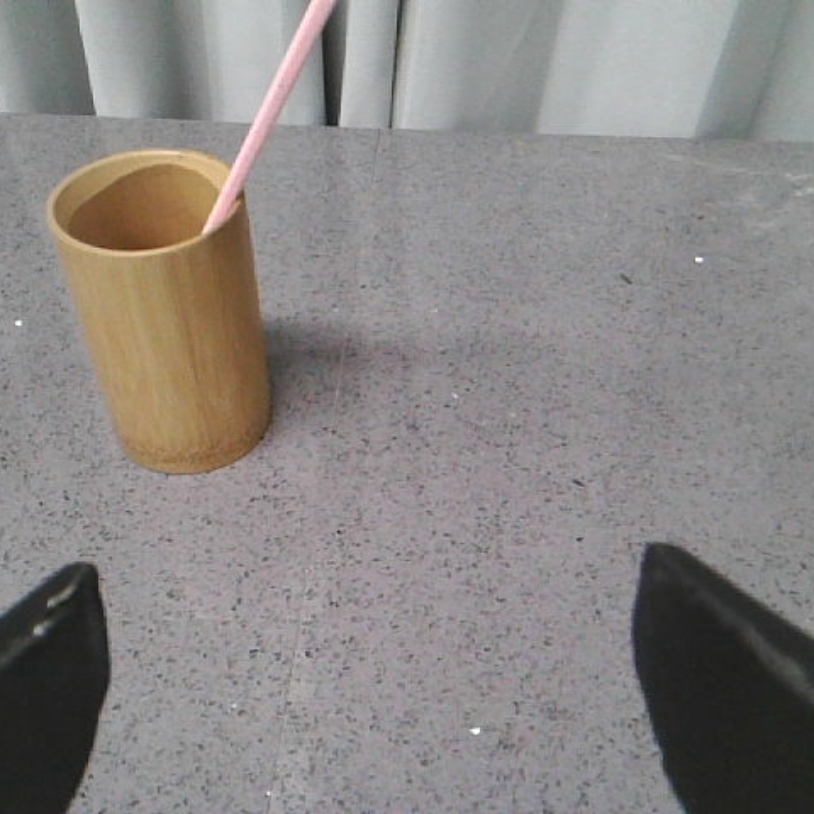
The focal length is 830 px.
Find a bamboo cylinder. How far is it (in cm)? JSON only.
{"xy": [168, 301], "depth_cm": 32.3}
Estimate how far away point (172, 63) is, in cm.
67.4
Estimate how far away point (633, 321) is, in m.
0.481
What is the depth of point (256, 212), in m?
0.566
